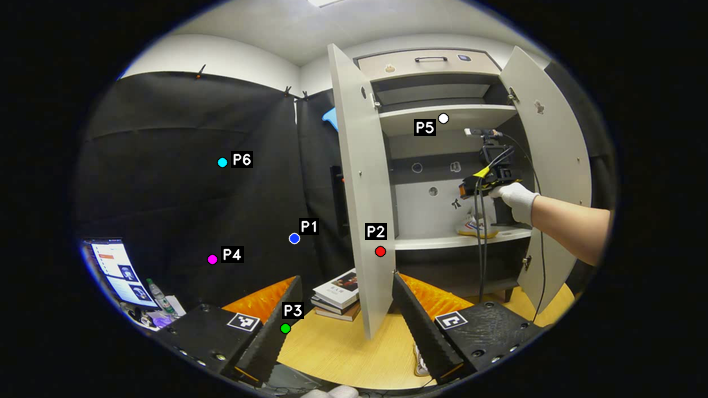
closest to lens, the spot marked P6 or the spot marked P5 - the spot marked P5
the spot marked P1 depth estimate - 937 mm
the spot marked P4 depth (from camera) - 548 mm
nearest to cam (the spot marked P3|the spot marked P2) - the spot marked P3
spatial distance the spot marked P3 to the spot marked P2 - 290 mm
